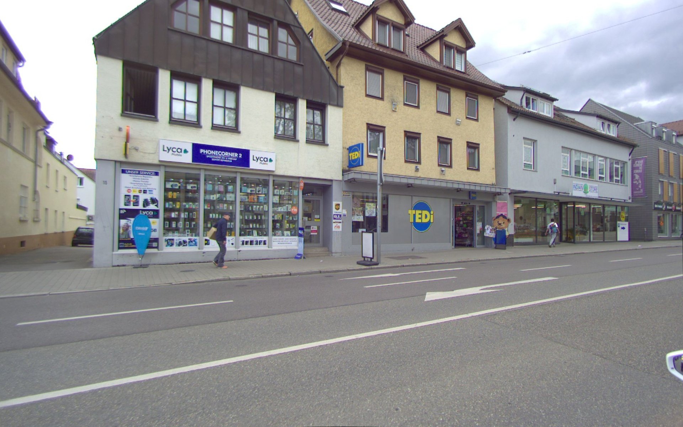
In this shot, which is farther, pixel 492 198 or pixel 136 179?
pixel 492 198

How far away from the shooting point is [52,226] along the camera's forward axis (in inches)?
994

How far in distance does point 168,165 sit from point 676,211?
46354 millimetres

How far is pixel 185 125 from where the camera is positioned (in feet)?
39.4

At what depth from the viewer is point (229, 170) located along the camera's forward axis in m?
12.9

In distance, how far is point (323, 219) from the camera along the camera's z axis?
51.0 ft

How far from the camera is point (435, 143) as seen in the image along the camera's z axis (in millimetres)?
18344

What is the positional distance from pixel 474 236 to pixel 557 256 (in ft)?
17.4

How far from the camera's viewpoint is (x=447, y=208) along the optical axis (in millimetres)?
18609

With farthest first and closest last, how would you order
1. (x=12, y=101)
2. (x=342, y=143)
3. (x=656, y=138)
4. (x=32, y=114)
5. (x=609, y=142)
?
(x=656, y=138) → (x=609, y=142) → (x=32, y=114) → (x=12, y=101) → (x=342, y=143)

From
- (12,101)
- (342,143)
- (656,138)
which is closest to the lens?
(342,143)

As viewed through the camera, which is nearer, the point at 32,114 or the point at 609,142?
the point at 32,114

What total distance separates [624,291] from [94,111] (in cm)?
1457

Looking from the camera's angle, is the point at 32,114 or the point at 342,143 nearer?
the point at 342,143

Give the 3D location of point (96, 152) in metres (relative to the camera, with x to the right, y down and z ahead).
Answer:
(-7.55, -1.88, 10.67)

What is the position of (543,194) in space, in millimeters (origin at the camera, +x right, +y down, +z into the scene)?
(12927, -1348, 22719)

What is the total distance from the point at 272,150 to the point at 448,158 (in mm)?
9907

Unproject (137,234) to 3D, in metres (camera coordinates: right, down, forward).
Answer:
(-6.51, 0.56, 11.05)

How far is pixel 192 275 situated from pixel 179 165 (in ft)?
14.5

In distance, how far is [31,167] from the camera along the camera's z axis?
19.7 metres

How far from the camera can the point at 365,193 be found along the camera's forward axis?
1635 cm

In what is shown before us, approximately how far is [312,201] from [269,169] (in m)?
3.68

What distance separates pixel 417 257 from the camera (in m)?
14.0
